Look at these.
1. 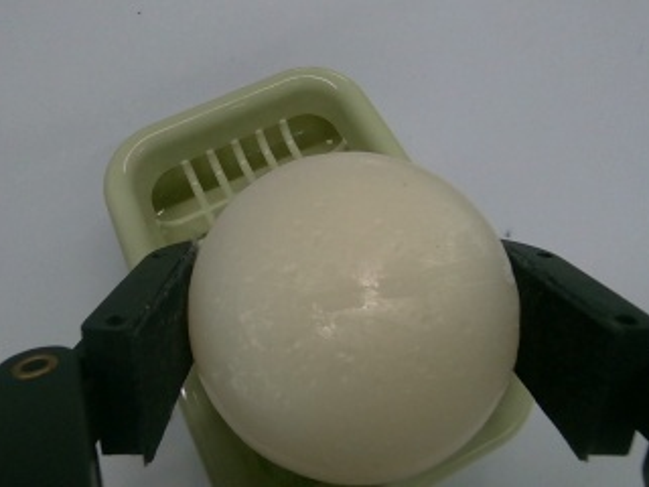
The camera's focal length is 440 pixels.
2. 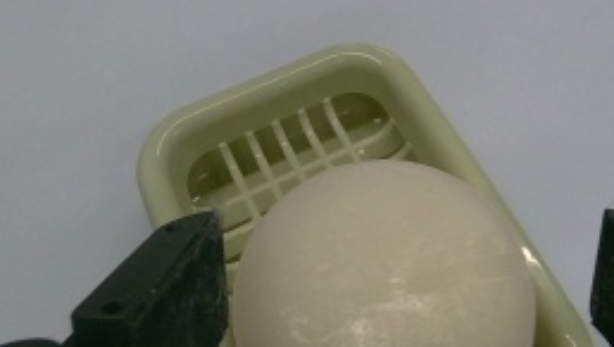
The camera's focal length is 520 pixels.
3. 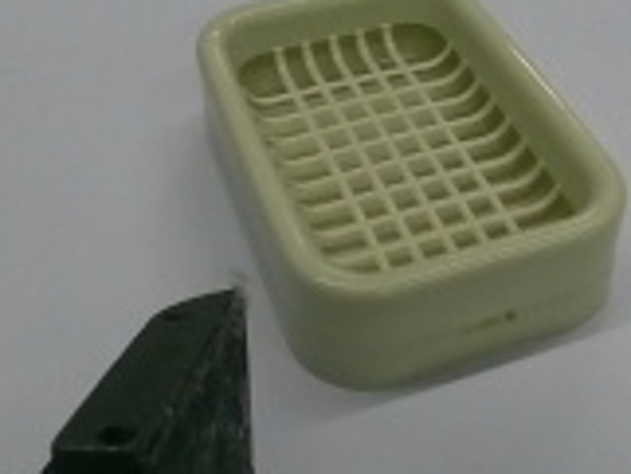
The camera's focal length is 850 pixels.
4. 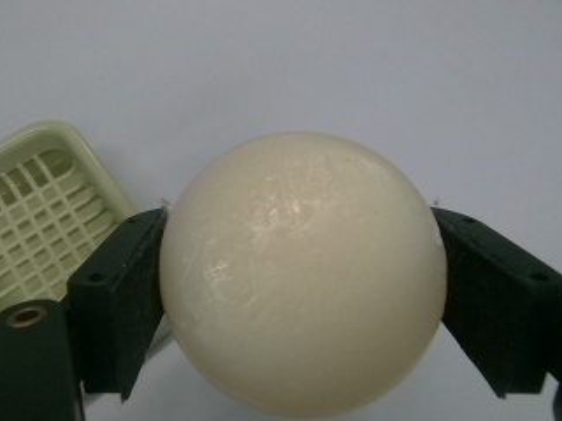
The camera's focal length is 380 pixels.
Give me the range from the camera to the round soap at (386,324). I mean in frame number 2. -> 9.9 centimetres
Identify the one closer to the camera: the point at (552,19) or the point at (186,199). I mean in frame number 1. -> The point at (186,199)
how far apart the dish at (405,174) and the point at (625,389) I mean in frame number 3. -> 7.8 centimetres
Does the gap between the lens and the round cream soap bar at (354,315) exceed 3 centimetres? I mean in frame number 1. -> Yes
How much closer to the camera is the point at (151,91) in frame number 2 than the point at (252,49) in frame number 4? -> 5.9 centimetres
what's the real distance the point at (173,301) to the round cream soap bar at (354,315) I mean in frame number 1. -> 3.2 centimetres
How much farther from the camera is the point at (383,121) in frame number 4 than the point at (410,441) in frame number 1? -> 16.3 centimetres
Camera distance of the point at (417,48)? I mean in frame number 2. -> 19.5 centimetres
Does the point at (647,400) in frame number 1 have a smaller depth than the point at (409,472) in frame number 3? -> Yes
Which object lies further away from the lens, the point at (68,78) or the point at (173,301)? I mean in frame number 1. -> The point at (68,78)
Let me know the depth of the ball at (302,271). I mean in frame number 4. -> 7.3 centimetres
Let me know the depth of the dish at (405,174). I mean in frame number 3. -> 22.3 centimetres
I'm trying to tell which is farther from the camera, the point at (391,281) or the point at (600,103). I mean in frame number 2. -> The point at (600,103)
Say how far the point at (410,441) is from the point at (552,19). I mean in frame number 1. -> 19.4 centimetres
